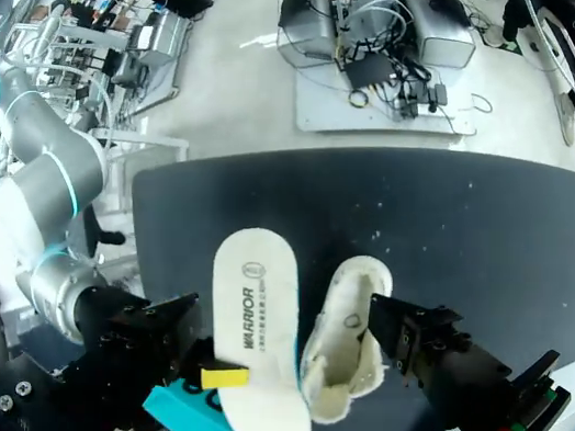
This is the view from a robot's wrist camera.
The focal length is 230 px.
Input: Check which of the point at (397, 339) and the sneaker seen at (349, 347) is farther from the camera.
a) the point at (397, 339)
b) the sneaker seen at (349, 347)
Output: b
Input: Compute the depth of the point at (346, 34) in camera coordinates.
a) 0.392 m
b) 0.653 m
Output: b
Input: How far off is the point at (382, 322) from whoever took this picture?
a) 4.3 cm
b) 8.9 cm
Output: b
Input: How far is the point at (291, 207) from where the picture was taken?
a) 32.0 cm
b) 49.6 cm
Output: a
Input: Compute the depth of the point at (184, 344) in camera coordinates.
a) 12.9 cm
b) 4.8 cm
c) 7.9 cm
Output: c
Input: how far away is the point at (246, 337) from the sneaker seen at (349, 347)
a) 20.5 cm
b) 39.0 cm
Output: a
